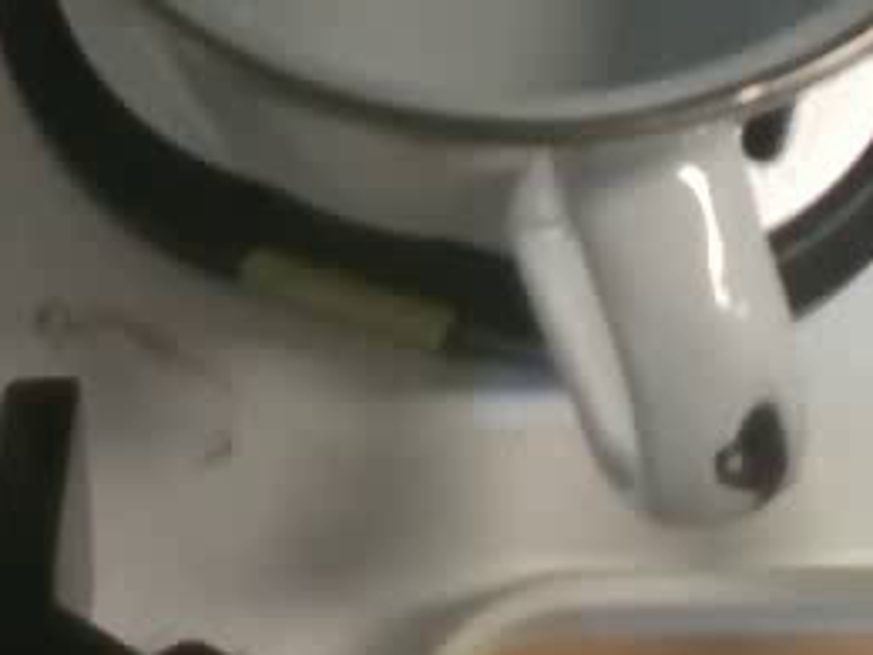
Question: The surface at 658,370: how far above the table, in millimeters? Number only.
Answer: 79

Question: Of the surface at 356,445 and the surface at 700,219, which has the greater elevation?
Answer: surface at 700,219

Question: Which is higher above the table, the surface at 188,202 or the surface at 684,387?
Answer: surface at 684,387

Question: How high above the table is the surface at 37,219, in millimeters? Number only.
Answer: 0

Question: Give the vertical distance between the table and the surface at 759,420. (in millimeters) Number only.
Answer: 78

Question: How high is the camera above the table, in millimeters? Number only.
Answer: 236

